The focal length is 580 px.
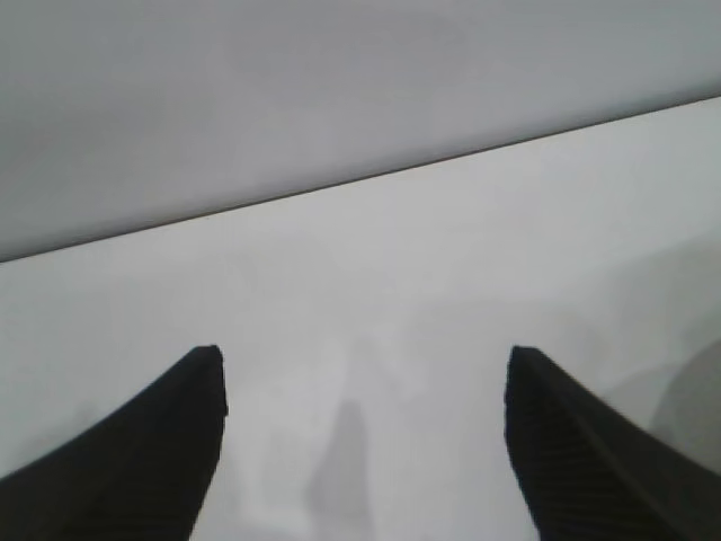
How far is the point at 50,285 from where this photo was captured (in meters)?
0.261

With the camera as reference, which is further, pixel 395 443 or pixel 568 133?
pixel 568 133

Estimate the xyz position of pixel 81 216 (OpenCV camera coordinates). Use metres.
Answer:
(-0.138, -0.018, 0.281)

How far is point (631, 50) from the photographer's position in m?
0.313

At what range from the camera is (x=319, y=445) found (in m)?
0.250

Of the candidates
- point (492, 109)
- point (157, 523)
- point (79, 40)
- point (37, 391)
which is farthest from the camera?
point (492, 109)

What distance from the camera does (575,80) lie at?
1.056ft

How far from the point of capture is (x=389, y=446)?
0.832ft

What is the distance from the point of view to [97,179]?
0.265 metres

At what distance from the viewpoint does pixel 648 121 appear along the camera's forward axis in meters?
0.354

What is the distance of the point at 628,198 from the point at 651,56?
0.261 feet

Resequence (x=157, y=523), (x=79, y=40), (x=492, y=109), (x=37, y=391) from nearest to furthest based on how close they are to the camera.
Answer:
(x=157, y=523) → (x=79, y=40) → (x=37, y=391) → (x=492, y=109)

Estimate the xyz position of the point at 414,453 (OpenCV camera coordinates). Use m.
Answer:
(0.020, 0.087, 0.254)

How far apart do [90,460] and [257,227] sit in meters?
0.217

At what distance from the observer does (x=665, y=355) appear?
285mm

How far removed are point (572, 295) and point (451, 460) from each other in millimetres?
105

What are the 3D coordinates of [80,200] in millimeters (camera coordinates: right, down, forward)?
(-134, -25, 272)

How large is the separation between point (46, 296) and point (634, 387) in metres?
0.273

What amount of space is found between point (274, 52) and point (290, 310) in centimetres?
11.5

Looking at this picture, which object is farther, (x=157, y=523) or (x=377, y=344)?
(x=377, y=344)

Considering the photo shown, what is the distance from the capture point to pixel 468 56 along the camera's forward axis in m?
0.273

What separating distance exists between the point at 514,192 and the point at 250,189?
5.65 inches

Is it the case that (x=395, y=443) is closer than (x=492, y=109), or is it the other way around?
(x=395, y=443)
